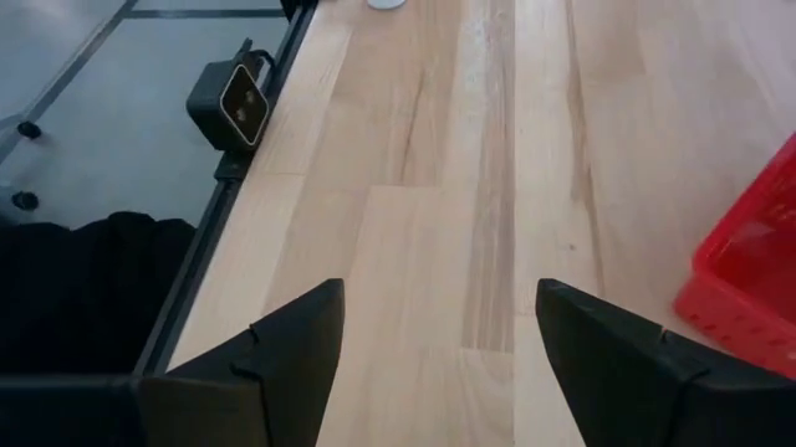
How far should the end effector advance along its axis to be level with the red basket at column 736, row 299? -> approximately 1.5 in
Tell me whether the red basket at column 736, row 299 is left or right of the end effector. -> right
